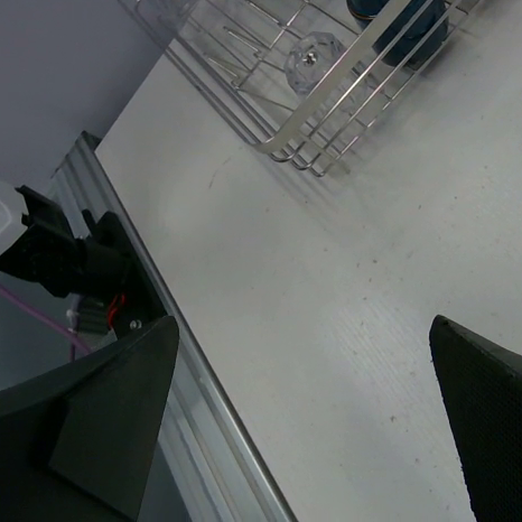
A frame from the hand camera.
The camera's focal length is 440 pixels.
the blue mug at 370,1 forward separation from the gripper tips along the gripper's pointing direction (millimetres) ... 251
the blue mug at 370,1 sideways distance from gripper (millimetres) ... 46 to the right
